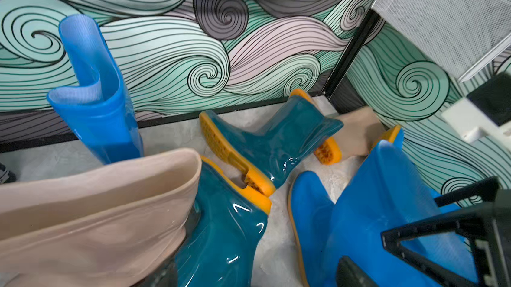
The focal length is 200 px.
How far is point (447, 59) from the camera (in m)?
0.43
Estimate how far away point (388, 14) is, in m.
0.50
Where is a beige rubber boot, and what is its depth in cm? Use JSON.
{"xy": [84, 231], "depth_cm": 15.0}
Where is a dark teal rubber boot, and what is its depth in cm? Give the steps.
Location: (213, 260)
Edge pixels: (186, 241), (253, 256)
Size in the image = √((253 − 186)² + (256 − 241)²) = 69 px
Actual size ≈ 11.9 cm
Depth = focal length × actual size ÷ size in the image = 200 × 11.9 ÷ 69 = 34.5 cm
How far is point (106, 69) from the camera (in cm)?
21.5
